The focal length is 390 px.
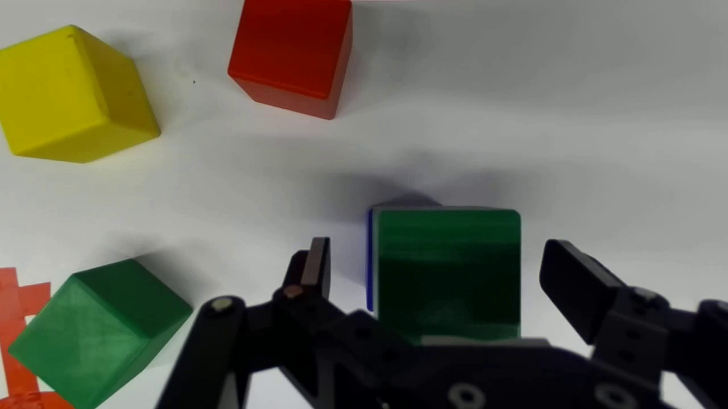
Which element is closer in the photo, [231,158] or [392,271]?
[392,271]

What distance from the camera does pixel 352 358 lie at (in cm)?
8.4

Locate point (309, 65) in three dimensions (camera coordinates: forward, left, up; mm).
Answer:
(184, 23, 65)

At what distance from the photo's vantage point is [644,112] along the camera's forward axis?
0.234 m

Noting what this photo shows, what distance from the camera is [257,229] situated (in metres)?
0.234

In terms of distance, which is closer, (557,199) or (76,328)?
(76,328)

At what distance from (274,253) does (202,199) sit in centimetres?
5.4

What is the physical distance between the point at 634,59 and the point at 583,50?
1.22 inches

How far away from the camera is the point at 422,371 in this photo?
7.7cm

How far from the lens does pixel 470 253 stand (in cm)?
13.2

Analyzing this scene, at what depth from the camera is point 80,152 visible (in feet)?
0.686

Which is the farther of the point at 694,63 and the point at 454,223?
the point at 694,63

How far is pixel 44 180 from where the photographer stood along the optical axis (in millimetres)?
233

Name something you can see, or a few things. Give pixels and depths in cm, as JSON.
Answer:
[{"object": "smooth-faced stacked green cube", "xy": [450, 266], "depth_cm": 13.2}]

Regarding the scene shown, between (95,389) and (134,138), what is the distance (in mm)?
130

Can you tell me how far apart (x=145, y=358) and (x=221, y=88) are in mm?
157

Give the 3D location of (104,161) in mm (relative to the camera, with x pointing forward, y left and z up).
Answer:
(233, 152, 26)

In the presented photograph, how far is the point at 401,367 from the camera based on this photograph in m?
0.079
